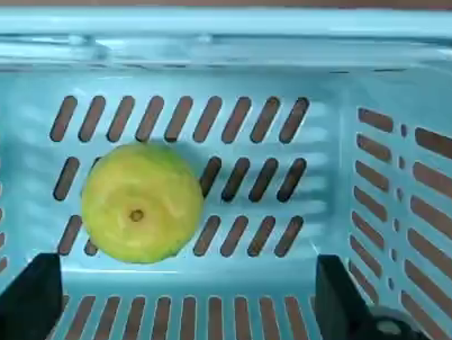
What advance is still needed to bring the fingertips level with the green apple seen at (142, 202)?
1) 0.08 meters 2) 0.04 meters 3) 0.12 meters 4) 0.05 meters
3) 0.12 meters
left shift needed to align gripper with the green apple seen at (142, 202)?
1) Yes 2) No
1) Yes
